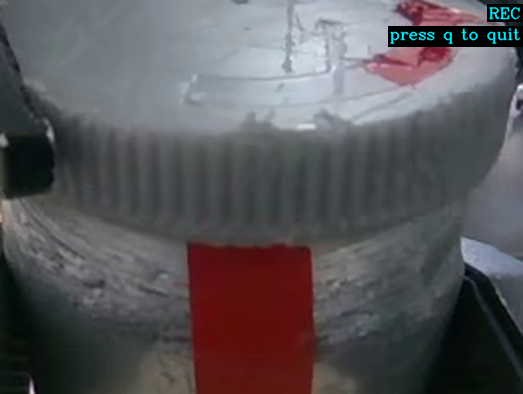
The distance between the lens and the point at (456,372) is 3.1 inches.
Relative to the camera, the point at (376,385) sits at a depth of 2.8 inches.
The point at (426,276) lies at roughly 2.8 inches from the camera.
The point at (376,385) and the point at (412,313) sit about 0.3 inches from each other.
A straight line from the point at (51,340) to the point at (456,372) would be 1.5 inches long.
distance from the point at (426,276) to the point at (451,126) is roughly 0.6 inches
